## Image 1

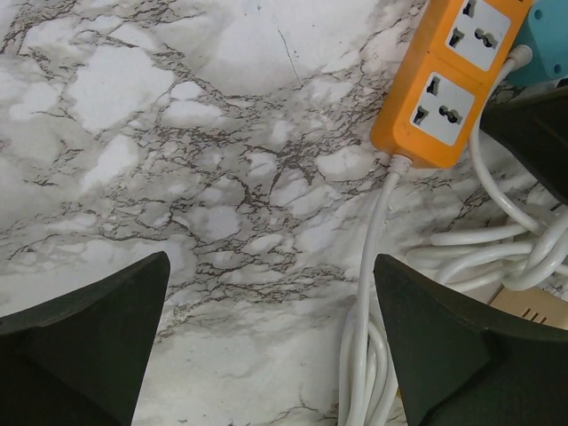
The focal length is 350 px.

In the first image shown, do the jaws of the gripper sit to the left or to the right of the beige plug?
Left
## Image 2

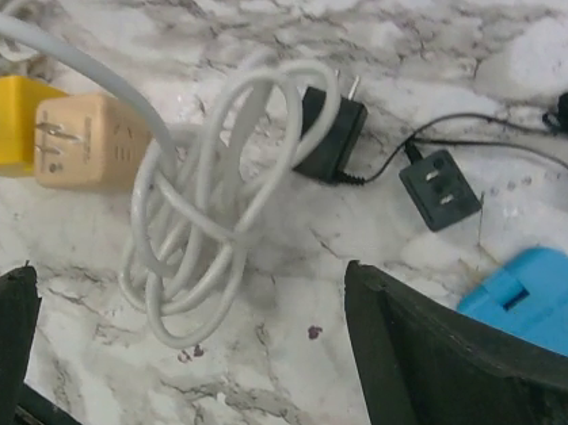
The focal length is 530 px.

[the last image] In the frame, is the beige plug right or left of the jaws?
Left
